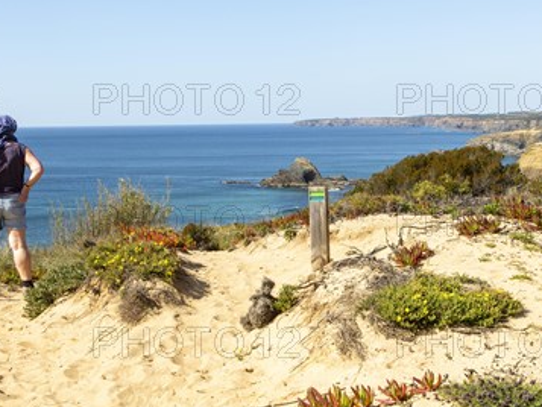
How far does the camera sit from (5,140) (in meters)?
10.5

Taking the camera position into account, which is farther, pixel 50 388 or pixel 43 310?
pixel 43 310

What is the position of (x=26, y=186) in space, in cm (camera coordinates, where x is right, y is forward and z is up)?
(-369, 1050, 26)

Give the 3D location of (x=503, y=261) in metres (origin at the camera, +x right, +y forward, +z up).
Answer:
(3.38, 10.44, -0.85)

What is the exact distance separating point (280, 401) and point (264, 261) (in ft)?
20.5

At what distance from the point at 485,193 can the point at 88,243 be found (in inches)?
406

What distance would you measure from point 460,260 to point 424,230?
6.29ft

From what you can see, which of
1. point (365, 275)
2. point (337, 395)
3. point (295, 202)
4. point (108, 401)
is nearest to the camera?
point (337, 395)

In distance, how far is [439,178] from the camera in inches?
754

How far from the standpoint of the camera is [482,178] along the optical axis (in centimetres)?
1960

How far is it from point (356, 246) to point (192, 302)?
3529 mm

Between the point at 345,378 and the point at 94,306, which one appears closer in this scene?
the point at 345,378

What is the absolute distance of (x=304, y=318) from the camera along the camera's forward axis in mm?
9399

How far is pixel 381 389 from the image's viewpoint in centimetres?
665

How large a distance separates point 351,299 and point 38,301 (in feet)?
17.1

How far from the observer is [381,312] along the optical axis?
324 inches

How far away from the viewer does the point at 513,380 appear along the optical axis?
6550mm

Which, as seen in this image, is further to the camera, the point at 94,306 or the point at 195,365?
the point at 94,306

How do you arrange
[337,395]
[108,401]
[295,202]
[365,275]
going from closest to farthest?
[337,395] < [108,401] < [365,275] < [295,202]

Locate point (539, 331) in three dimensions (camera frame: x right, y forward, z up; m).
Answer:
(2.97, 7.95, -1.42)

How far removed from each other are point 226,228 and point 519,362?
9.83 metres

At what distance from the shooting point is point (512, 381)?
654cm

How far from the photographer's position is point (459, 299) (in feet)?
27.1
